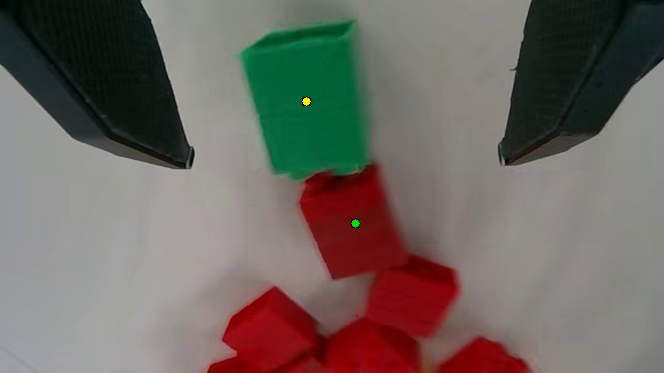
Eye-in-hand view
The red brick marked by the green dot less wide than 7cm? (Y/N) Y
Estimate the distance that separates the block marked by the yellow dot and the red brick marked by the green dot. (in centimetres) 5.4cm
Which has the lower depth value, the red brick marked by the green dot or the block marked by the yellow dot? the block
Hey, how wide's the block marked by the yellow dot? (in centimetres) 3.3cm
